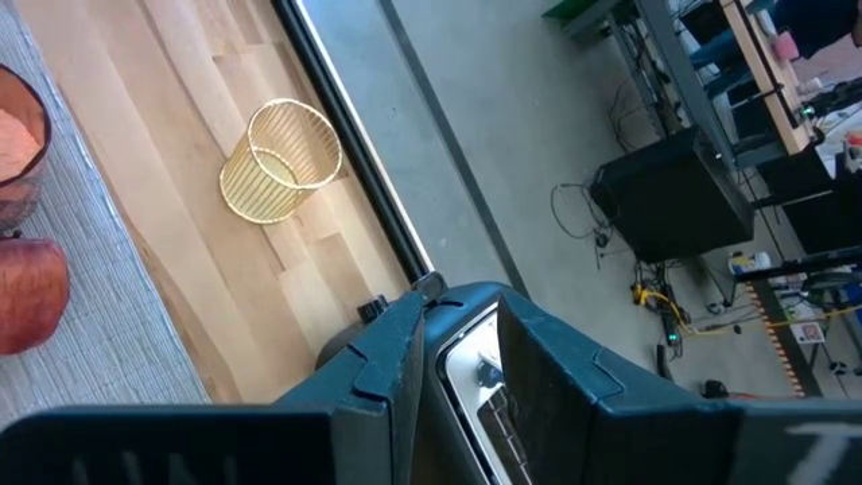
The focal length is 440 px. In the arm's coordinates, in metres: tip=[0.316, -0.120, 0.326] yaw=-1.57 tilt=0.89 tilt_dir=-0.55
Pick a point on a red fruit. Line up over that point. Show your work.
Red fruit: at (34, 268)
Spot straight below the gripper: (228, 379)
Offset right in the image: about -0.135 m
Offset up in the image: about 0.058 m
Image right, in the arm's axes = (cos(yaw), sin(yaw)) = (cos(-1.57), sin(-1.57)) = (0.001, -1.000)
Image up, in the arm's axes = (-sin(yaw), cos(yaw)) = (1.000, 0.001)
Move = offset right * image right + offset up * image up = -0.135 * (0.001, -1.000) + 0.058 * (1.000, 0.001) = (0.058, 0.135) m
Goal = tip + move = (0.316, -0.120) + (0.058, 0.135) = (0.374, 0.015) m
Distance to move = sqrt(0.058^2 + 0.135^2) = 0.147 m
Lined up to begin with (within 0.02 m)? 0.147 >= 0.02, so no
